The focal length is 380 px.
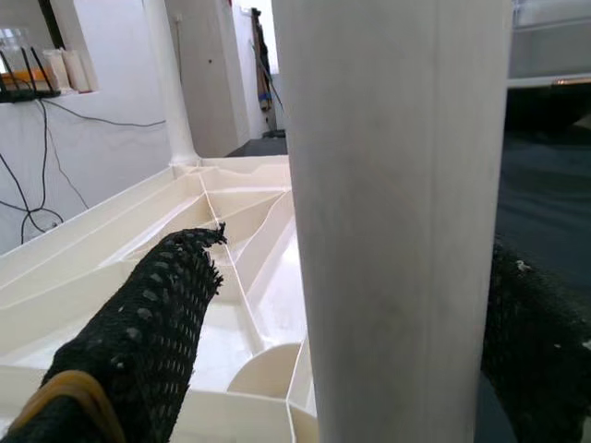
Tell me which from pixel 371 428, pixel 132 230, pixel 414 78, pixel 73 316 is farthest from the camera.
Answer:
pixel 132 230

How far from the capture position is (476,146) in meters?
0.055

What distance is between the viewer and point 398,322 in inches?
2.43

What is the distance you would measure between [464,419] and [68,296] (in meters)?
0.273

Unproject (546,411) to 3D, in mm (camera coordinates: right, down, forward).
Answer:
(41, 32, 61)

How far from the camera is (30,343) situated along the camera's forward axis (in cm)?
24.3

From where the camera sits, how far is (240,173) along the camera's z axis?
518mm

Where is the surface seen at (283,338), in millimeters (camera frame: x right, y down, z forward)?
(-7, 69, 216)

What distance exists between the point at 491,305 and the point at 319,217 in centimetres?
4.1

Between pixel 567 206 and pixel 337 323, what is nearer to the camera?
pixel 337 323

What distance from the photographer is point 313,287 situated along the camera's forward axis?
7.0cm

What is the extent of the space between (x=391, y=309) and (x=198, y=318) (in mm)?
44

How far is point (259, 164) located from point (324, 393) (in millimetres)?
459

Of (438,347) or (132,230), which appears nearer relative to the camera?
(438,347)

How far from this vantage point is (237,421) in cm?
14.6

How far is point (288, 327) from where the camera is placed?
0.742ft

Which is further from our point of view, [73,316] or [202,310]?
[73,316]

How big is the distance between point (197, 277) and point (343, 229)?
4.0 cm

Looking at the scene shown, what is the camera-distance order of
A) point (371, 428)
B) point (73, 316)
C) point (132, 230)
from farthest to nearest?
point (132, 230), point (73, 316), point (371, 428)

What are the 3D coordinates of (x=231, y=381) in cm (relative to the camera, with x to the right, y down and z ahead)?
(-3.0, 7.6, 17.5)

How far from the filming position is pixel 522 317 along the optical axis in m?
0.066

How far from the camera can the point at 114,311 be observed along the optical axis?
6.3cm

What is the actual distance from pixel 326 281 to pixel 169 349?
0.102 feet
